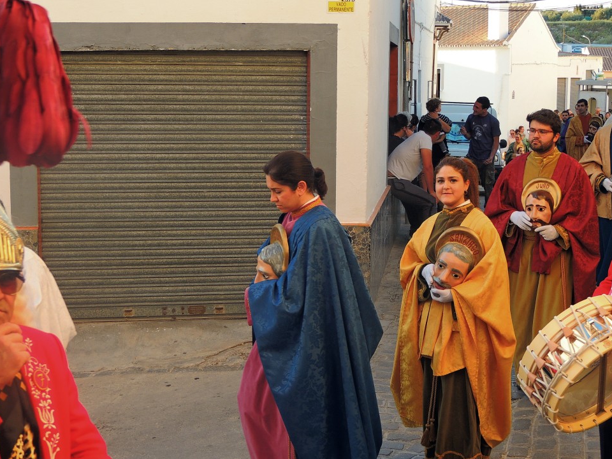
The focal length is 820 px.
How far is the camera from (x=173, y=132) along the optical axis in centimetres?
759

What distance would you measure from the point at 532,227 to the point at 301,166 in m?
2.47

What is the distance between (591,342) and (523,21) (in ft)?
159

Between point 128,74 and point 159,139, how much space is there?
65cm

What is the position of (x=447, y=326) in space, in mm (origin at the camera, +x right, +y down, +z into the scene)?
(805, 555, 4685)

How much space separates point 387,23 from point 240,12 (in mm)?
3067

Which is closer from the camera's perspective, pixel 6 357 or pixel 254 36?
pixel 6 357

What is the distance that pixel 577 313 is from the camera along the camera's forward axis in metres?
3.19

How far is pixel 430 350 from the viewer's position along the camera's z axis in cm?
473

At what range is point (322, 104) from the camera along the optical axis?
7515 mm

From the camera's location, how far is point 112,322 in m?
7.63

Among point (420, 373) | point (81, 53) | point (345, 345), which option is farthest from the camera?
point (81, 53)

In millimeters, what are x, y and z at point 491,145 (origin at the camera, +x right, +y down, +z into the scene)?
(3168, -1429, 13981)

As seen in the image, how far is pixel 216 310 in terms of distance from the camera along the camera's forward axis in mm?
7782

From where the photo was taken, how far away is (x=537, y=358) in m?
3.27

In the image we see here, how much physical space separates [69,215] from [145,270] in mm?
852

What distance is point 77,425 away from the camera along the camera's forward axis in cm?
198

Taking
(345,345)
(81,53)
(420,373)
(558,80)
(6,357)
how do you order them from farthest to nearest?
(558,80) → (81,53) → (420,373) → (345,345) → (6,357)

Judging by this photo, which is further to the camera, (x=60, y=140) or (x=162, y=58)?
(x=162, y=58)

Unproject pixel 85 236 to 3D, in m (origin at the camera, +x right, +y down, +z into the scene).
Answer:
(-2.02, 0.07, 7.55)

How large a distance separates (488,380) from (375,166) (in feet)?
14.2

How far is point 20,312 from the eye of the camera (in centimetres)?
171

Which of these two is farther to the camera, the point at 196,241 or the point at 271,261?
the point at 196,241
